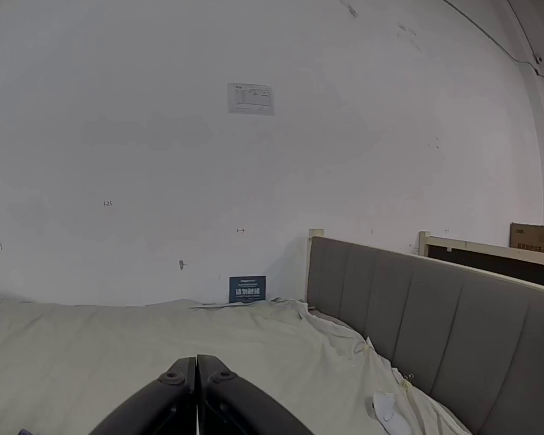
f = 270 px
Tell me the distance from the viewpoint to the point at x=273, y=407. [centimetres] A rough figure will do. About 7 centimetres.
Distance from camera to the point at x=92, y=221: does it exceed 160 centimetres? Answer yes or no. No.
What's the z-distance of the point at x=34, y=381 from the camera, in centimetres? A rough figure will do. About 36 centimetres.
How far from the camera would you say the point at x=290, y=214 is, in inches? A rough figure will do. About 51 inches.
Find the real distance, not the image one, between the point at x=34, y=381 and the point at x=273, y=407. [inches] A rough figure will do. About 27 inches.
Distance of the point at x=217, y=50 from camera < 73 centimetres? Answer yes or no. No.
